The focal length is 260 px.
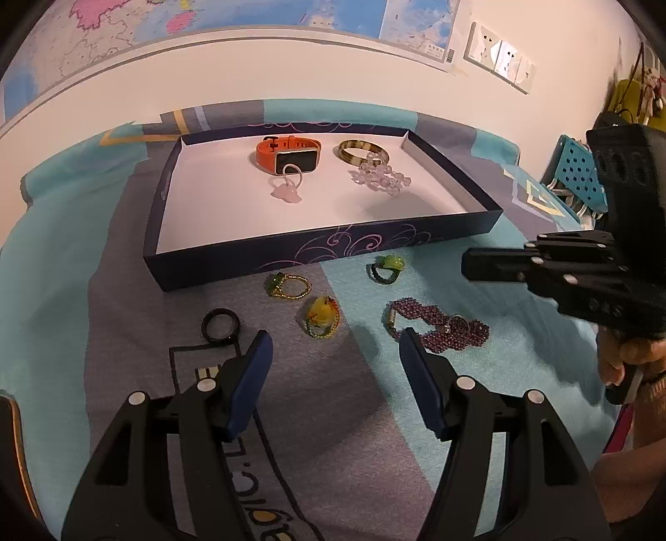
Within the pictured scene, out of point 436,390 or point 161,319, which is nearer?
point 436,390

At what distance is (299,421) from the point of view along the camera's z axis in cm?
10.5

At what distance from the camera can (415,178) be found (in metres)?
0.28

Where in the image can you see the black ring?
(220, 325)

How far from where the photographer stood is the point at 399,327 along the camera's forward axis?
0.487ft

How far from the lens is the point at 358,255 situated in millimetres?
181

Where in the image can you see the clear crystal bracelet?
(381,177)

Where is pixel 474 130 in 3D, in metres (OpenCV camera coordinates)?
(0.294, -0.291, 0.424)

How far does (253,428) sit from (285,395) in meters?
0.02

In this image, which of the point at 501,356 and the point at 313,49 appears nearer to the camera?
the point at 501,356

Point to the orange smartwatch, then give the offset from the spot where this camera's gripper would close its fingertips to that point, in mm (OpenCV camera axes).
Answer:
(287, 156), offset (-43, -138, 86)

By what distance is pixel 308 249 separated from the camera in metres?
0.15

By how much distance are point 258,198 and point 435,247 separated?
0.15 meters

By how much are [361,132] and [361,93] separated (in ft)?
0.32

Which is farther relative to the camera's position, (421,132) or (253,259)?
(421,132)

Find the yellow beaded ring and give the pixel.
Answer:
(321, 317)

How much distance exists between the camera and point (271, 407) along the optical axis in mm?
107

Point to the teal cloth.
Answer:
(54, 291)

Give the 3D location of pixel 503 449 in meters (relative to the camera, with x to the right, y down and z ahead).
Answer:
(0.101, 0.108, 0.099)

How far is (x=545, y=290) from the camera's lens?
10.1 centimetres

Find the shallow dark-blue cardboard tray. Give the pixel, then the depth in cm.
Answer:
[233,270], 14.6 cm

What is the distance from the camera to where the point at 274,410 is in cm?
10.6

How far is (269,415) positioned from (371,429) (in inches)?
1.95
